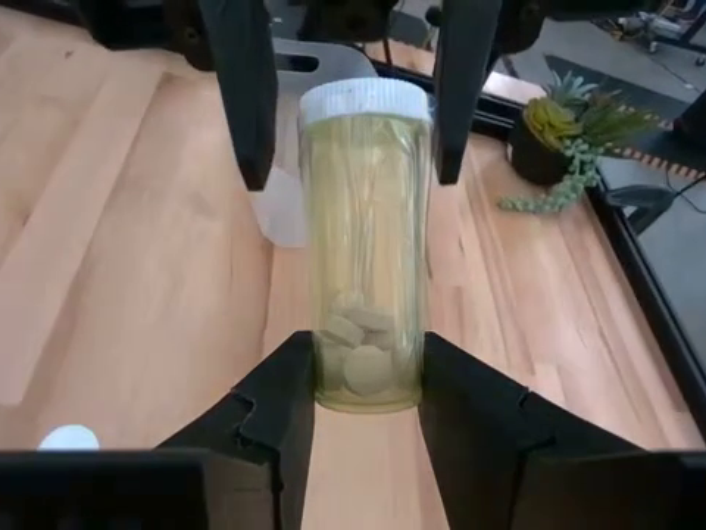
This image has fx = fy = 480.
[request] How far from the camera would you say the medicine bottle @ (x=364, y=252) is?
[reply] 0.092 meters.
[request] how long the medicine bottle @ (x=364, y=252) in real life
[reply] 0.064 meters.
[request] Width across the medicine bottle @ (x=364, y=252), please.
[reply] 0.023 meters.
